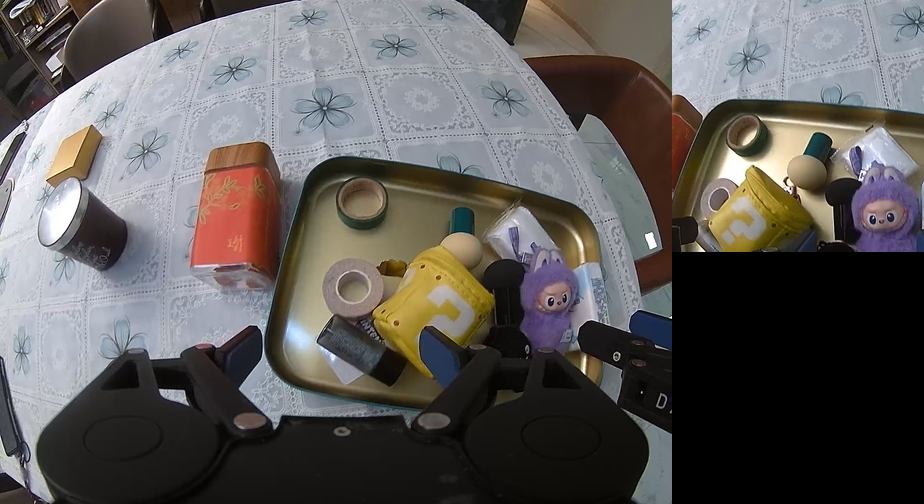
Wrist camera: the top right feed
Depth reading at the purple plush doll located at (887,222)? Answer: 0.213 m, roughly.
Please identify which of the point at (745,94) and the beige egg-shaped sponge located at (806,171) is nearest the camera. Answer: The beige egg-shaped sponge located at (806,171), by the look of it.
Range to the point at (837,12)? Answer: Somewhere near 0.444 m.
